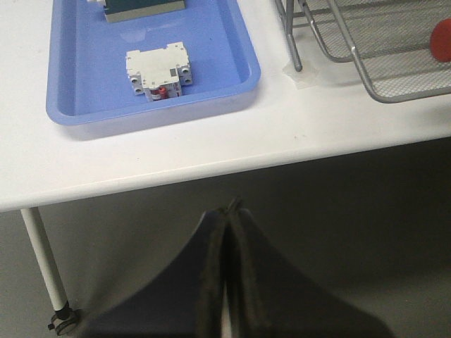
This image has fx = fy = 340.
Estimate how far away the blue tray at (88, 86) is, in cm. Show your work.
Actual size ≈ 26.5 cm
Opposite edges: (49, 62), (257, 62)
Apparent size = 257 − 49 = 208 px
Distance from the camera = focal length × actual size ÷ apparent size = 340 × 26.5 ÷ 208 = 43.3 cm
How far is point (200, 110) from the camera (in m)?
0.433
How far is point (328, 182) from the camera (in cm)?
116.5
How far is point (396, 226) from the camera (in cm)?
109.1
